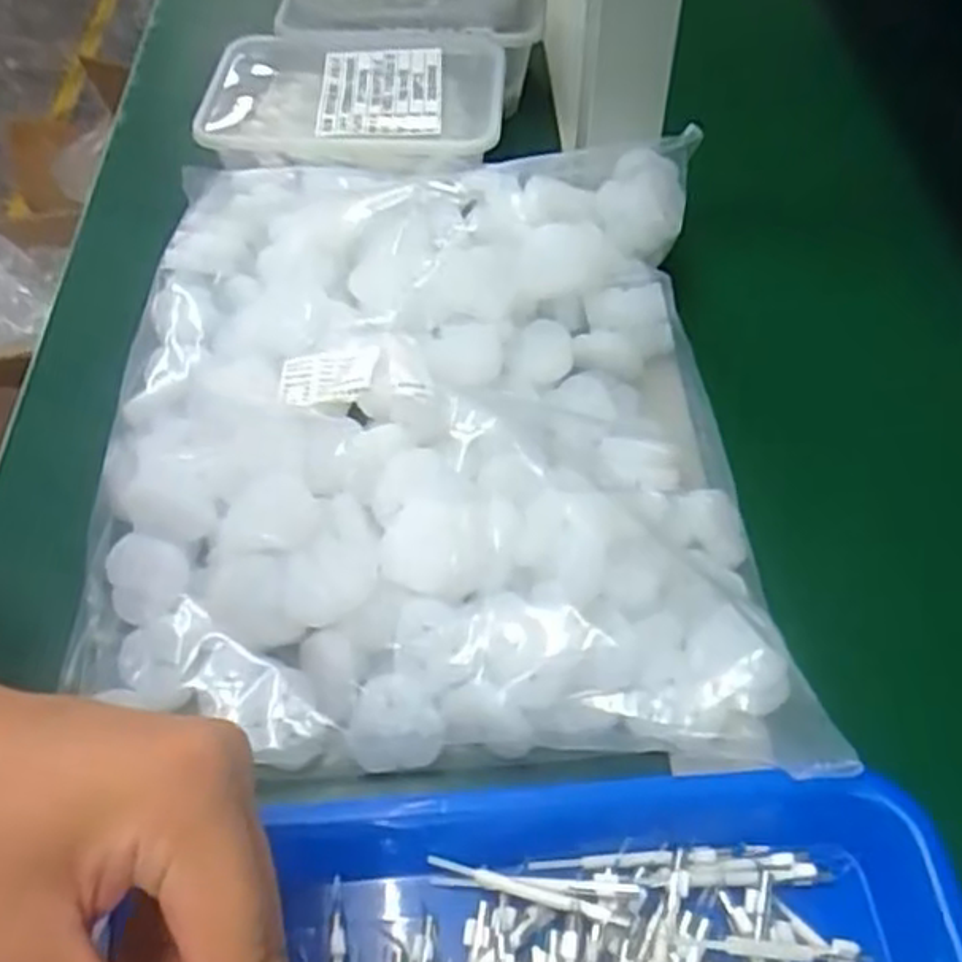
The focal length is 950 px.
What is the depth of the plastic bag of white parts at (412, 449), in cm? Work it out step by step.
Endpoints: (61, 678), (808, 683)
Actual span ≈ 33.3 cm
Span in the image = √((808 - 61)² + (683 - 678)²) = 747 px
Distance from the camera = focal length · actual span / span in the image = 950 · 33.3 / 747 = 42.3 cm
